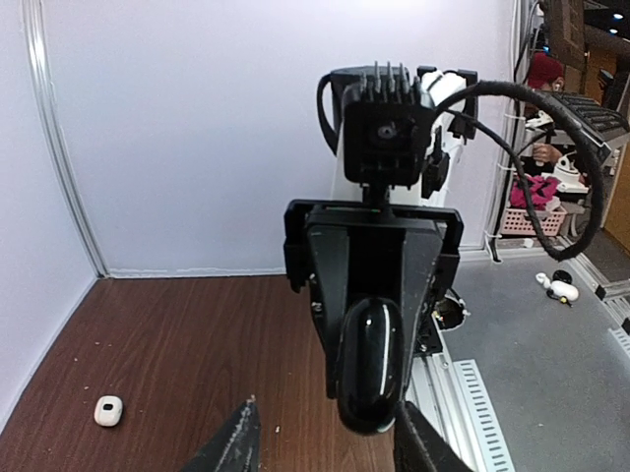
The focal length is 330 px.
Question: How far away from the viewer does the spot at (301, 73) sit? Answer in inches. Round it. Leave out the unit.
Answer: 22

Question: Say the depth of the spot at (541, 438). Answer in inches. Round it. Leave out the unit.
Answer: 14

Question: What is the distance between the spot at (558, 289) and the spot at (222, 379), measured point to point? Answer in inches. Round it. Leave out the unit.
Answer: 27

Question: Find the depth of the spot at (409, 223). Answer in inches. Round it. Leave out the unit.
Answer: 6

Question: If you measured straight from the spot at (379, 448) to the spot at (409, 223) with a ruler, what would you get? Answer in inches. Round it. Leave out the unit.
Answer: 14

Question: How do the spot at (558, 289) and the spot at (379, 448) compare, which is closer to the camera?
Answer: spot at (379, 448)

